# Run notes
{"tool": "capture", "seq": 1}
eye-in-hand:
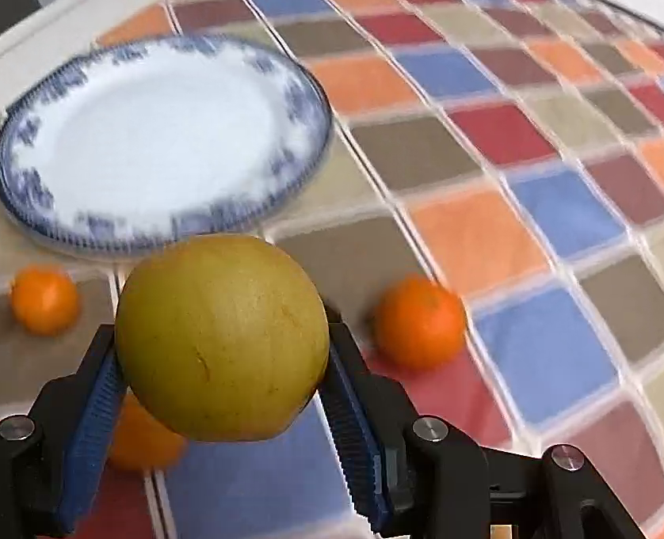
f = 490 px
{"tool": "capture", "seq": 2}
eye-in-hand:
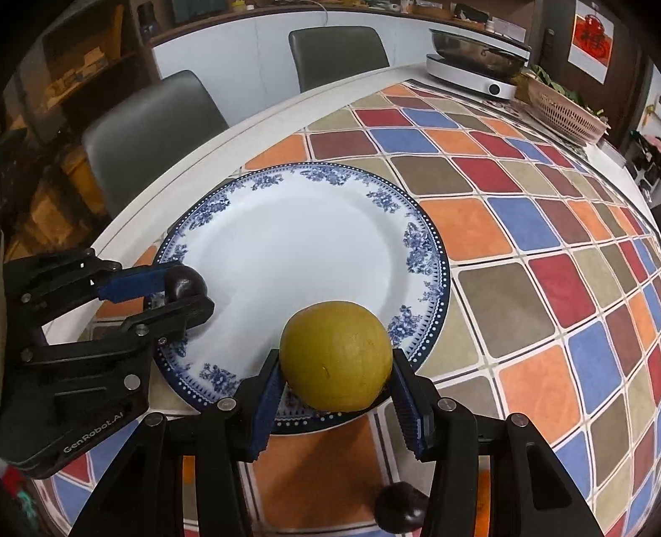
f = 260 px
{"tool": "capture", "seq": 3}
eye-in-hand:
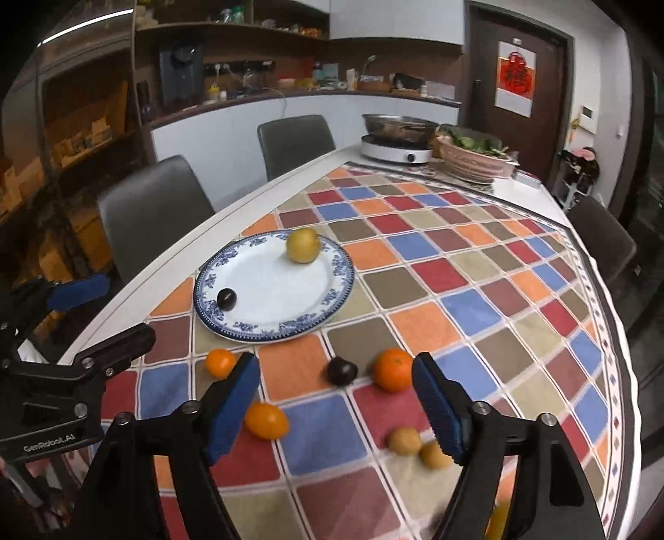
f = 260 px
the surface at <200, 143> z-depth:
81.7 centimeters
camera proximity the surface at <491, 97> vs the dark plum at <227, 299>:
the dark plum at <227, 299>
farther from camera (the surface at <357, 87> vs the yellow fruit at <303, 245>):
the surface at <357, 87>
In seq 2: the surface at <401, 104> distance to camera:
35.5 centimeters
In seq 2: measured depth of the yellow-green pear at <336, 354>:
8.7 centimeters
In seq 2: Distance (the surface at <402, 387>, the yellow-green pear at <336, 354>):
2.8 centimeters
